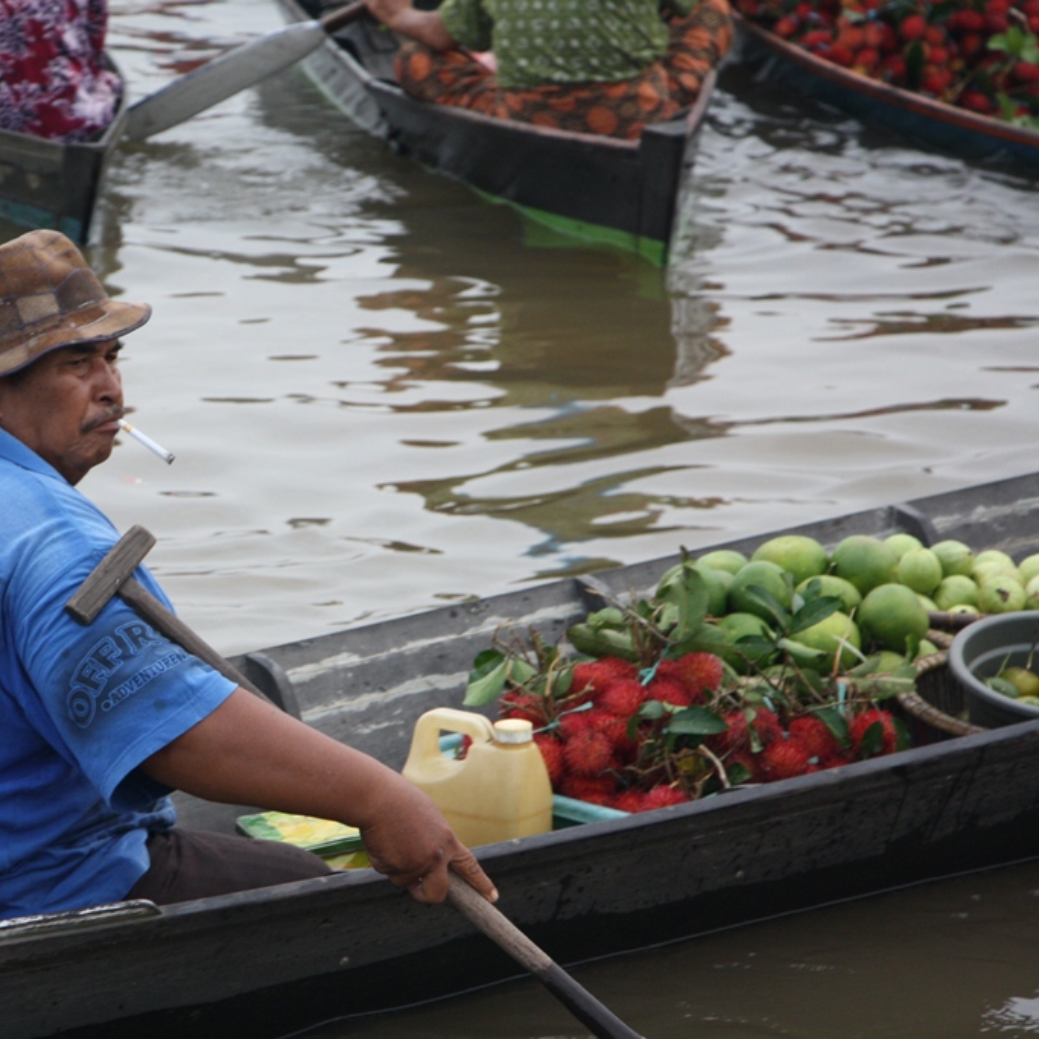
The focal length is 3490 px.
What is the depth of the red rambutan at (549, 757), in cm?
644.5
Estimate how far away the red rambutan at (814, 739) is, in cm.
649.0
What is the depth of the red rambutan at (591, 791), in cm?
643.4
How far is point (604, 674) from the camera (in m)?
6.633
